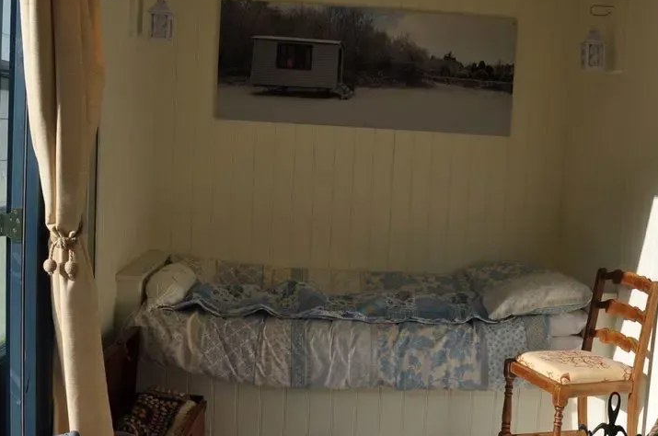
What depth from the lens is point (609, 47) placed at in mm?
4232

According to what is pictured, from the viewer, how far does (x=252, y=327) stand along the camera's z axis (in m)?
3.83

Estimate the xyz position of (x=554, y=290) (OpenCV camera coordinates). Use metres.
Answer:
(1.07, 0.34, 3.95)

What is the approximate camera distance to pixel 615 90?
4.20 meters

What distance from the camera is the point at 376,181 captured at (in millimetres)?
4882

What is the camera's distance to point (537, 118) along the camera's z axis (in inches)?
194

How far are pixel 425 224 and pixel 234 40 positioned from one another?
1507mm

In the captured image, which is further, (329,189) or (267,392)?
(329,189)

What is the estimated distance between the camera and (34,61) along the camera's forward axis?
2.48 meters

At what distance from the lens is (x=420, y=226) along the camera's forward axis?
16.1 feet

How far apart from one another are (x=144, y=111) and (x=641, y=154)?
8.10 feet

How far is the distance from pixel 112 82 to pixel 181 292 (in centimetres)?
98

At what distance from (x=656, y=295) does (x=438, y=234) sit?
5.32 feet

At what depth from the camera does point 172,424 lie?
3446 millimetres

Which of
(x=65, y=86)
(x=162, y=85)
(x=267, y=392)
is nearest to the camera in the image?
(x=65, y=86)

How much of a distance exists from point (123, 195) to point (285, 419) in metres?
1.29

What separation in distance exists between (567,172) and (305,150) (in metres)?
1.53

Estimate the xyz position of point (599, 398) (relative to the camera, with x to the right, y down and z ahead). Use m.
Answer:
(1.29, 0.86, 3.95)

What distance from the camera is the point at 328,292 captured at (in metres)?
4.54

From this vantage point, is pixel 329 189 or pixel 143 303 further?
pixel 329 189

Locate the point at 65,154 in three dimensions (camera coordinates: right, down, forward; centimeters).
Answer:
(-77, -19, 254)

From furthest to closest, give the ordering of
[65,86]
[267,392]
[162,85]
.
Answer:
[162,85] → [267,392] → [65,86]
